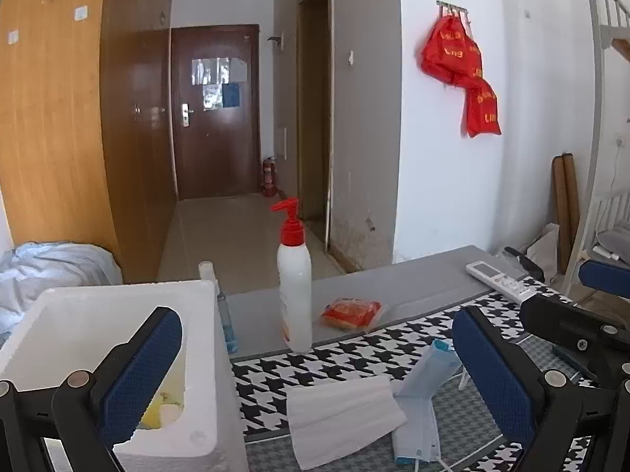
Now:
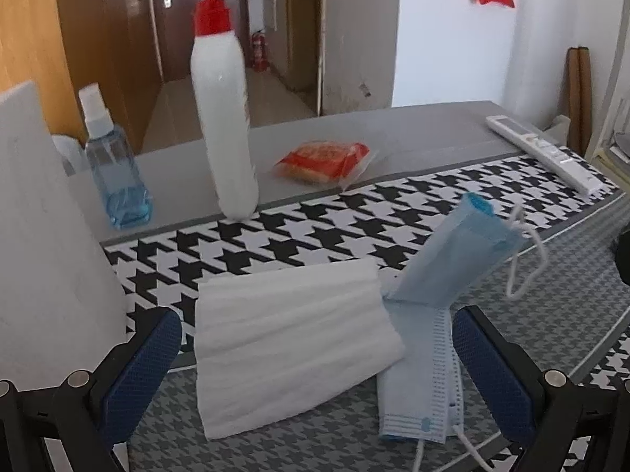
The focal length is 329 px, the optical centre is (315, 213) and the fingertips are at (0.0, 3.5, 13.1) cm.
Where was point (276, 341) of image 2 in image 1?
[337, 418]
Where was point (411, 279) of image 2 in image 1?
[408, 384]
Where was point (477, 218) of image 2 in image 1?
[439, 352]
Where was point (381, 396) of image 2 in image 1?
[394, 441]
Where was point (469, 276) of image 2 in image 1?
[439, 381]
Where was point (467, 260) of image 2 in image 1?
[437, 373]
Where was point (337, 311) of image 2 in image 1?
[368, 403]
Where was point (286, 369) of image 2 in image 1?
[343, 432]
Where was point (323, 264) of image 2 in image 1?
[357, 379]
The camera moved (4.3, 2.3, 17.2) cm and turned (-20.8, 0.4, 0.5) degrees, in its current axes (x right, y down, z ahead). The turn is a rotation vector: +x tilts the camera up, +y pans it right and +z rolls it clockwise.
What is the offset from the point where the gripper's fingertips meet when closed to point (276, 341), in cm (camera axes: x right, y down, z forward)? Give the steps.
In image 1: (337, 418)
Lens distortion: too large to triangulate
Depth ~ 17.5 cm
Right of the camera ~ -2.2 cm
Down from the camera ~ 7.2 cm
From the fingertips = (right, down, depth) - fingertips = (-2.2, 7.2, 17.5) - (0.0, 3.5, 13.1) = (-2.2, 3.7, 4.4) cm
Is that point where the fingertips would close? no
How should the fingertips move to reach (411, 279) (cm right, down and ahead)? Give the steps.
In image 1: (408, 384)
Lens distortion: too large to triangulate
Depth ~ 17.6 cm
Right of the camera ~ 5.4 cm
Down from the camera ~ 3.7 cm
From the fingertips = (right, down, depth) - fingertips = (5.4, 3.7, 17.6) - (0.0, 3.5, 13.1) = (5.4, 0.2, 4.5) cm
Is that point where the fingertips would close? no
